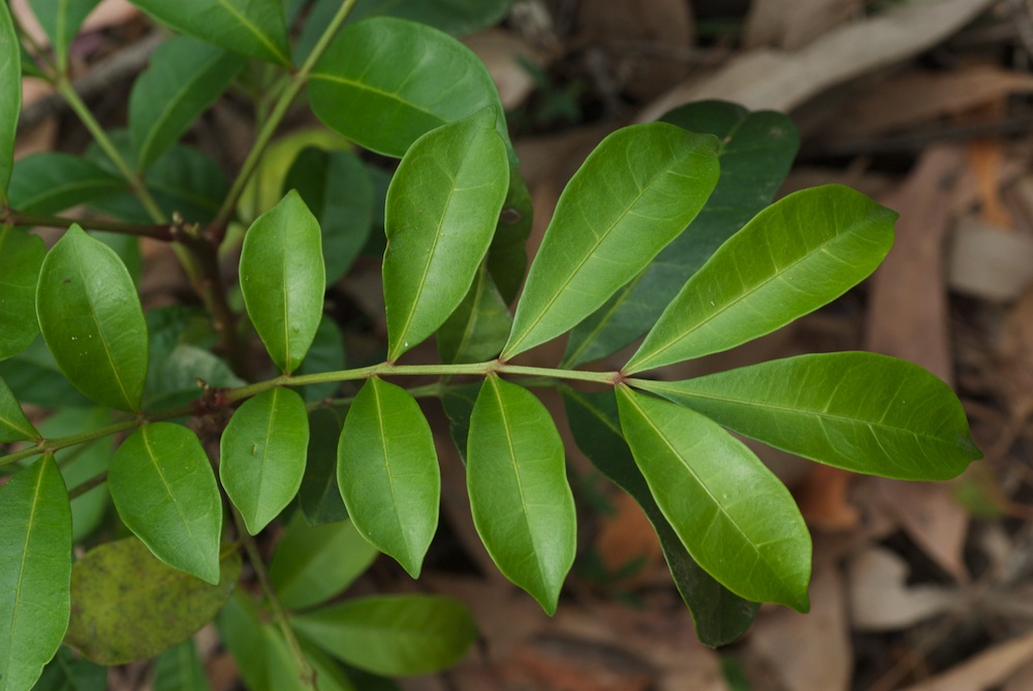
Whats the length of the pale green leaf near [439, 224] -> Approximately 7.0 cm
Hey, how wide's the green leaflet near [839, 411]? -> Approximately 3.0 cm
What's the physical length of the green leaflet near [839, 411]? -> Approximately 8.8 cm
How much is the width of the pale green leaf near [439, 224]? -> Approximately 3.0 cm
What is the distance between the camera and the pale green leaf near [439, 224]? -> Approximately 37.0 cm
